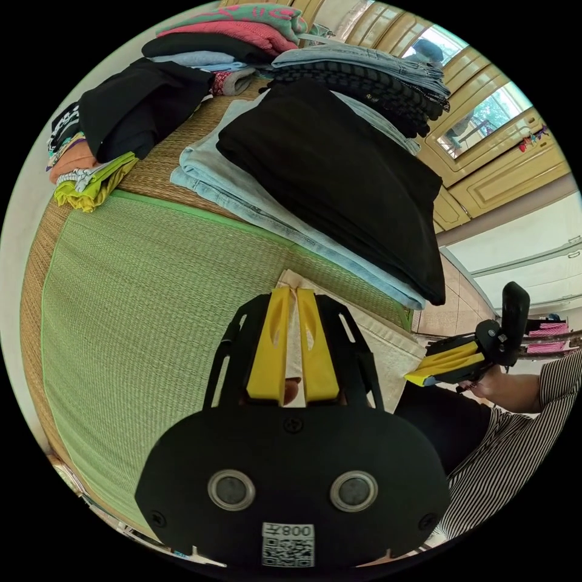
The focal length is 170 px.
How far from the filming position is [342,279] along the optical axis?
0.316 m

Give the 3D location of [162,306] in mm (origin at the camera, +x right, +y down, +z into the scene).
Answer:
(-235, 17, 248)

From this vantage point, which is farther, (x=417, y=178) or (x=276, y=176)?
(x=417, y=178)

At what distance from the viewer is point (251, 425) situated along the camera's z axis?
0.047 metres

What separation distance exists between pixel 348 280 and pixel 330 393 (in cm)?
28.1

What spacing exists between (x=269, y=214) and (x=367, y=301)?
250 mm

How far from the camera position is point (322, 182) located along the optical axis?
20.6 centimetres

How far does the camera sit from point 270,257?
0.968 feet

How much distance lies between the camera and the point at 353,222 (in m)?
0.223

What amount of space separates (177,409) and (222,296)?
0.236 metres

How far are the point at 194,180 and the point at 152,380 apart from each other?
0.388 meters

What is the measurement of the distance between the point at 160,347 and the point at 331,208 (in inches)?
14.16

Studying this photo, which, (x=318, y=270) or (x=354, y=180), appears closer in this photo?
(x=354, y=180)

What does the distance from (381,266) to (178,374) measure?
407mm

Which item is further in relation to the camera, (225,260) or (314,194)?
(225,260)

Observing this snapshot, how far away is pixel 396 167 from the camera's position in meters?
0.287

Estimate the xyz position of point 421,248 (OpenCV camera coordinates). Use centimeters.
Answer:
(24.5, -9.4, 26.7)

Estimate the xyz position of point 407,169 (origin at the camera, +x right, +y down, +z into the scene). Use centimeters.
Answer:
(29.4, -33.1, 30.7)

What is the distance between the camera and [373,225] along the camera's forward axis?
0.227 metres

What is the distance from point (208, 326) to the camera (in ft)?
0.863

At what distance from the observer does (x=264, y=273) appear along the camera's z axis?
11.41 inches
